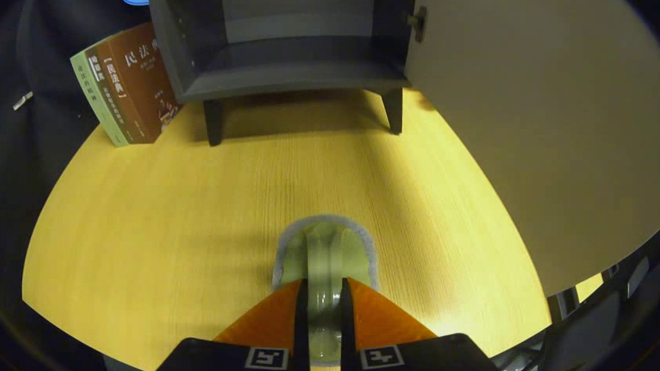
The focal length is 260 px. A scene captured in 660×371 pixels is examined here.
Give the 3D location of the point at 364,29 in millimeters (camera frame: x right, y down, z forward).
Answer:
(89, -445, 523)

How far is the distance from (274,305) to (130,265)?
11.17 inches

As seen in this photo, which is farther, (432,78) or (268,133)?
(268,133)

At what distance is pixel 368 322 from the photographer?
0.10 meters

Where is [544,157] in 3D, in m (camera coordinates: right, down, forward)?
(0.151, -0.021, 0.132)

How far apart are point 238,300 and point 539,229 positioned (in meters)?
0.29

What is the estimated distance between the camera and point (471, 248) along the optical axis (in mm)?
284

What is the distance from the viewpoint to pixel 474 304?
9.17 inches

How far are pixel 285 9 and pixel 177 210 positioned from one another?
1.816ft

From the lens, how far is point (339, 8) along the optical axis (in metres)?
0.47

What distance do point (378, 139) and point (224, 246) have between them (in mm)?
308

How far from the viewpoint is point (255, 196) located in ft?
1.11

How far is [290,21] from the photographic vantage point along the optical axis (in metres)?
0.49

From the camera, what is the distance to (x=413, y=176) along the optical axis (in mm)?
368

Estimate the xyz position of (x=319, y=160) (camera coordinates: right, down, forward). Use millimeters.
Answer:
(-16, -44, 390)

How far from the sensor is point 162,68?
0.41 m

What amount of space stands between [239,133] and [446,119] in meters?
0.34

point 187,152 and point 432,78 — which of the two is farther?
point 187,152

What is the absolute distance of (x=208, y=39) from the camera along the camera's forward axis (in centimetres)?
38.4

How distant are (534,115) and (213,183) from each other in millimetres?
392
